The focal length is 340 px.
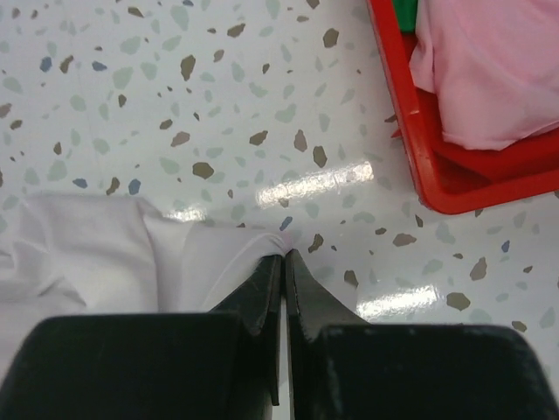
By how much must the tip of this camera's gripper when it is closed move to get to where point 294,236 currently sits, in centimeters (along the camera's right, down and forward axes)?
(0.9, 0.2, 17.4)

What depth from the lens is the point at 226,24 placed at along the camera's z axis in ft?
1.087

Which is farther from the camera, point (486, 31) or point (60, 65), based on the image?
point (60, 65)

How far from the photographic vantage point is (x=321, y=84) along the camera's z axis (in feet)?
1.061

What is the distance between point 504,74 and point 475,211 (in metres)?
0.115

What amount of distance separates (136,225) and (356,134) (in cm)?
22.5

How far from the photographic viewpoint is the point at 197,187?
0.332 metres

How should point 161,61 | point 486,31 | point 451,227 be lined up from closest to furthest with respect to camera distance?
1. point 486,31
2. point 451,227
3. point 161,61

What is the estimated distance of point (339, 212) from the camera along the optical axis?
12.64 inches

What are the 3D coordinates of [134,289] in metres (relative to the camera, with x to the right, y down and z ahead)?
(-0.132, 0.064, 0.299)

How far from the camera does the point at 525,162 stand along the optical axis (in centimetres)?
28.5

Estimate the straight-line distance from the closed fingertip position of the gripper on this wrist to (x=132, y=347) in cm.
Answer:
11.8

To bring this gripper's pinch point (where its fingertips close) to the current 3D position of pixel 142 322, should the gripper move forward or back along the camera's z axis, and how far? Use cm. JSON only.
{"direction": "back", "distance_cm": 11.6}

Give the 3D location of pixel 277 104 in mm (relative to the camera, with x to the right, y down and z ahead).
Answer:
(-9, -105, 327)

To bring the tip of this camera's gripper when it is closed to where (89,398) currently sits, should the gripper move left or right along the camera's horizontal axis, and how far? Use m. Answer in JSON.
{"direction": "left", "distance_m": 0.016}

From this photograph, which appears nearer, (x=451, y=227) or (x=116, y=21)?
(x=451, y=227)

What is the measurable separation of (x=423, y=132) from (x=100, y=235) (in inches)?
11.65

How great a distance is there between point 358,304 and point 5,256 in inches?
13.32

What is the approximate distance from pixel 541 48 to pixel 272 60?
8.78 inches

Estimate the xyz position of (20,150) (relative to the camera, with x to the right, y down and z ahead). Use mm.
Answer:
(-272, -67, 347)

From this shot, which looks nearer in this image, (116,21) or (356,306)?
(356,306)

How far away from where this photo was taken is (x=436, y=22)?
27.6 cm

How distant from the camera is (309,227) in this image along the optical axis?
12.72 inches

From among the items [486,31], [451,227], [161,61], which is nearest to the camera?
[486,31]

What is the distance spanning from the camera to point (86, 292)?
300mm

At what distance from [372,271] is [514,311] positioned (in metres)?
0.132

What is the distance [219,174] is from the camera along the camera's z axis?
1.083ft
